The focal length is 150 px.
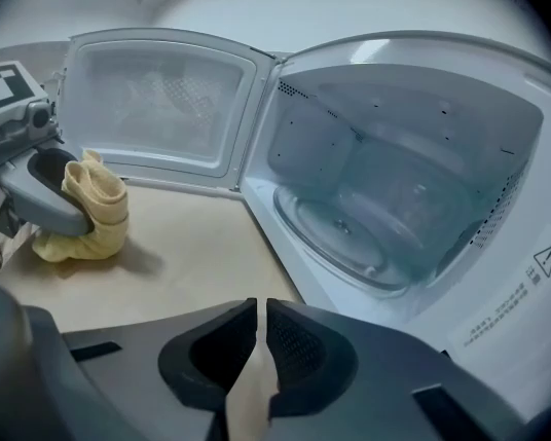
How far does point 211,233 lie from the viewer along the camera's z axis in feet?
0.673

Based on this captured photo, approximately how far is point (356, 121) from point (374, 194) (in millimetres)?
167

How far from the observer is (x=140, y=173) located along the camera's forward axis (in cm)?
20.9

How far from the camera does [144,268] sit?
0.126 m

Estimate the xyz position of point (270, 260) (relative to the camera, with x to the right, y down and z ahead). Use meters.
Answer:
(-0.006, 0.054, 0.205)

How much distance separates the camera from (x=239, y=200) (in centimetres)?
30.1

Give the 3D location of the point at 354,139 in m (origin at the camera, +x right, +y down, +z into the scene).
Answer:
(0.190, -0.192, 0.330)

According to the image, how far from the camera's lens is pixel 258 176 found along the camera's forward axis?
0.285 metres

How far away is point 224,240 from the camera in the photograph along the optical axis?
8.11 inches

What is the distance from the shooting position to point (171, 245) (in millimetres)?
164

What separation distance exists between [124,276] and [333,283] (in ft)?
0.683

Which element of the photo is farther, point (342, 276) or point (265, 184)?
point (265, 184)

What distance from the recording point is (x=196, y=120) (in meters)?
0.200

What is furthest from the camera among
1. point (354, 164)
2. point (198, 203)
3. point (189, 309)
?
point (354, 164)

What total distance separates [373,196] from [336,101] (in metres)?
0.223

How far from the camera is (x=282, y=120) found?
0.779 ft

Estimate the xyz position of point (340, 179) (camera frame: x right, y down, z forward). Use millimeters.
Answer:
(173, -108, 392)

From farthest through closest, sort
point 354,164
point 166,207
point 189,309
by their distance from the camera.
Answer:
point 354,164 → point 166,207 → point 189,309

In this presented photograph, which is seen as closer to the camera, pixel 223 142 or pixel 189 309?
pixel 189 309

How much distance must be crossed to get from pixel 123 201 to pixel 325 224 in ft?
0.788

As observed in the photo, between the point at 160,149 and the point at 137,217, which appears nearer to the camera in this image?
the point at 137,217

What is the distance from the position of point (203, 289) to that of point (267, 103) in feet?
0.894

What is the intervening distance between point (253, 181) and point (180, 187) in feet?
0.449
